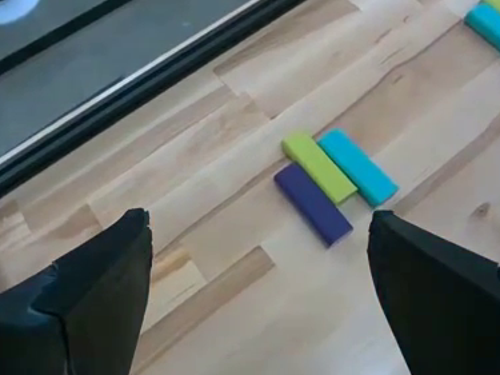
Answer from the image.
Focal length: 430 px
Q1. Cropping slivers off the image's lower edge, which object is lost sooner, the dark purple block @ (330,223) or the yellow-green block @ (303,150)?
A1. the dark purple block

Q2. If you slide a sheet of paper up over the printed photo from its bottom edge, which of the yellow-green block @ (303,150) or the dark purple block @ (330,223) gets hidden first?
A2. the dark purple block

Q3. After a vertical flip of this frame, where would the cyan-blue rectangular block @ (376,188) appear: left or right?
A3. right

